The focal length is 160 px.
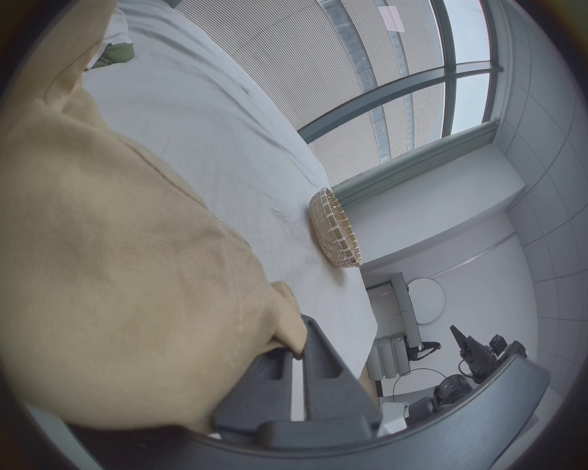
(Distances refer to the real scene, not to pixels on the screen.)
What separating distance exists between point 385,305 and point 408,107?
2.456 m

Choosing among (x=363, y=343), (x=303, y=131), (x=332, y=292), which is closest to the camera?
(x=332, y=292)

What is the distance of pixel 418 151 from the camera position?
1.290 metres

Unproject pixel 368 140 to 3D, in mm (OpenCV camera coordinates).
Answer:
(704, -893, 1265)

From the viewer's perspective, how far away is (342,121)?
3.518 feet

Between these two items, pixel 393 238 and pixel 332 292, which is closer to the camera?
pixel 332 292

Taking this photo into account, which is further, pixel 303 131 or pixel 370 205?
pixel 370 205

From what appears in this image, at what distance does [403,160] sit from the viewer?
1368 millimetres

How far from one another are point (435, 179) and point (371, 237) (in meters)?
1.116

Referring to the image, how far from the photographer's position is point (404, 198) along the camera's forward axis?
1610 millimetres

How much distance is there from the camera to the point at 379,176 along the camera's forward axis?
1536 mm

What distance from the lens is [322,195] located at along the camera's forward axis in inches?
16.53

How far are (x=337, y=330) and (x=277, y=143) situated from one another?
577 mm

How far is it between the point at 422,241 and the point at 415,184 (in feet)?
2.303

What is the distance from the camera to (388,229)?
1.634 meters

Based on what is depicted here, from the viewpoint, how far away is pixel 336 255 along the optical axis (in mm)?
406

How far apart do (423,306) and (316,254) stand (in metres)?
2.434

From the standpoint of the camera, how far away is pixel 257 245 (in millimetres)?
230

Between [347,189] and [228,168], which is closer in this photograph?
[228,168]

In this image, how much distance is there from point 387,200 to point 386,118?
3.092 feet

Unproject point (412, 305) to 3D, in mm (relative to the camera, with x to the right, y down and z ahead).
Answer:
(1493, 888, 1604)

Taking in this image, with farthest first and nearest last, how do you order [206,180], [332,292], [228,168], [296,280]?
1. [332,292]
2. [296,280]
3. [228,168]
4. [206,180]

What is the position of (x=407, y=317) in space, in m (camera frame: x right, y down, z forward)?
(1.436, 1.036, 1.589)
